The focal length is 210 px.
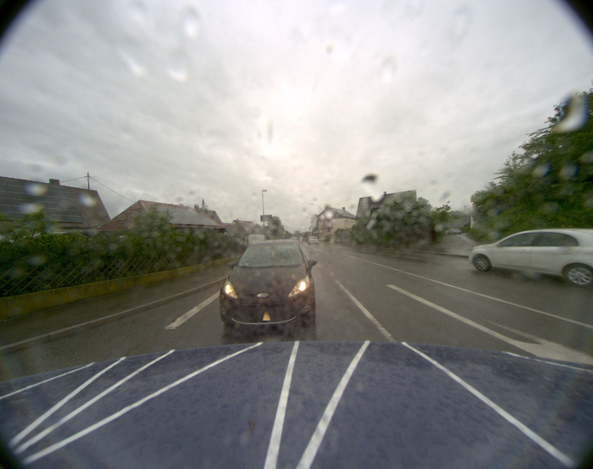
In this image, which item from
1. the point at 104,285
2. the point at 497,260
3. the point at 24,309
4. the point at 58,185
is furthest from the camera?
the point at 58,185

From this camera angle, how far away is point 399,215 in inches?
795

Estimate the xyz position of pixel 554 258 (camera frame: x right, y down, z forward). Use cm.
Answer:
(710, 60, 575)

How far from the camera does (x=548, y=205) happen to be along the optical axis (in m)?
13.8

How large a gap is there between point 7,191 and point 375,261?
32.4 metres

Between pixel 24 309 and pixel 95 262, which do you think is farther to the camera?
pixel 95 262

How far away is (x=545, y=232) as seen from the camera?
1148 centimetres

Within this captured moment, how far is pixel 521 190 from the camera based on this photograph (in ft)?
55.4

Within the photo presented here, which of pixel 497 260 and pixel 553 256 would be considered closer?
pixel 553 256

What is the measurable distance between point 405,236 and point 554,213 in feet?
32.9

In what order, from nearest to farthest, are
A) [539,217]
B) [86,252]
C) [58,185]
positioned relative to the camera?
[86,252] → [539,217] → [58,185]

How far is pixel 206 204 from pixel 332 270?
4201cm

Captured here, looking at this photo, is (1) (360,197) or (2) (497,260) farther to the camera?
(1) (360,197)

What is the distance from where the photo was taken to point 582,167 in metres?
11.1

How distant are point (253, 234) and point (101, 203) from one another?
66.0 ft

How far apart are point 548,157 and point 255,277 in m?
17.2

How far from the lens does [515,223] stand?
47.8ft

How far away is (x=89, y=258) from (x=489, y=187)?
33.2 meters

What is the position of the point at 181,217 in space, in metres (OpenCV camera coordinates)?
(-10.08, -1.71, 18.14)

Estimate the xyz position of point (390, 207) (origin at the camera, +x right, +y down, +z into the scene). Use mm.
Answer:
(9292, -2912, 20903)

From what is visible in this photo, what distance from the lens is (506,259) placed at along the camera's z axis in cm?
689

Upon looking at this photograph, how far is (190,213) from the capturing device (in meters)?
20.2

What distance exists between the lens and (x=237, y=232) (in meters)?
36.3
